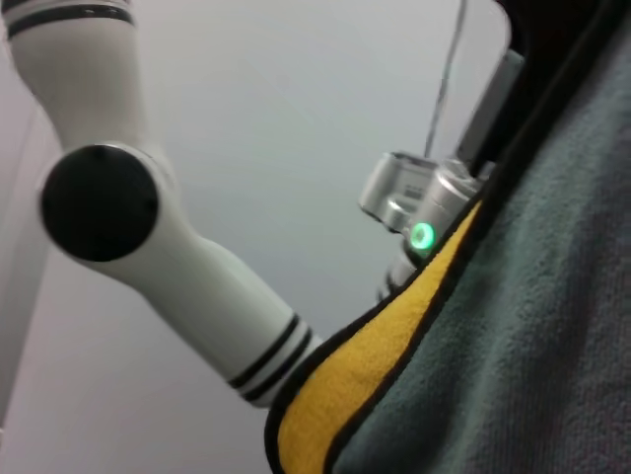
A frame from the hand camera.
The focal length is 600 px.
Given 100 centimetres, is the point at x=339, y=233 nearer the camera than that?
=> yes
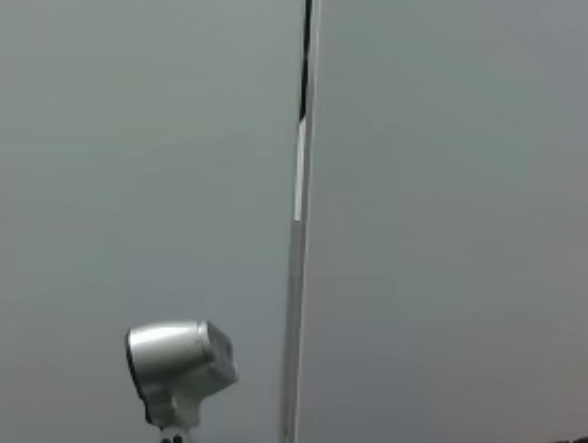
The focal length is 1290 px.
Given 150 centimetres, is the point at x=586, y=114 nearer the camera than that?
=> yes
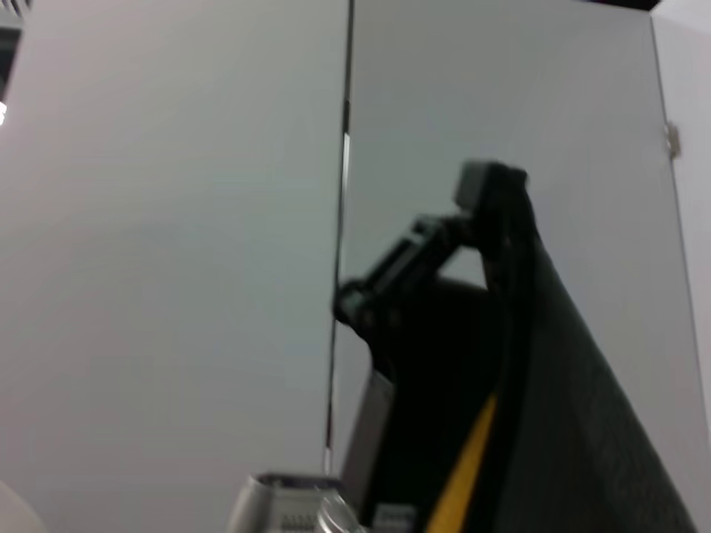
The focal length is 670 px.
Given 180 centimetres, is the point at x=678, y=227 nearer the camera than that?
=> yes
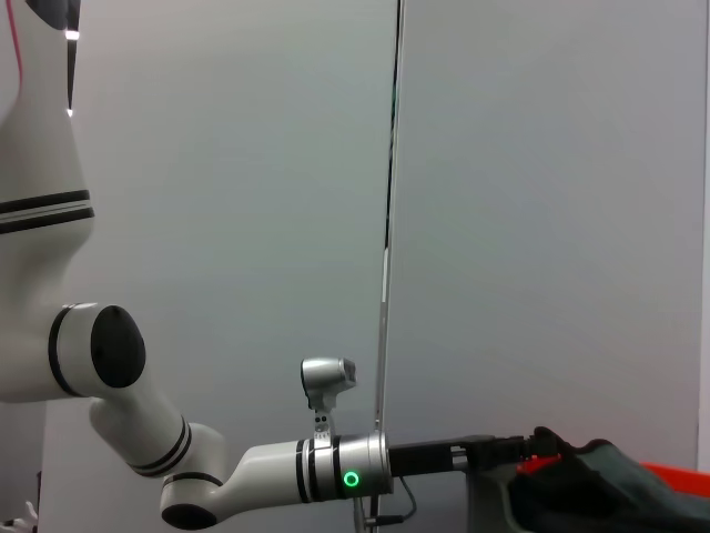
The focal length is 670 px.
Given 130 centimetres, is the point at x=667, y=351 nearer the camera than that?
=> yes
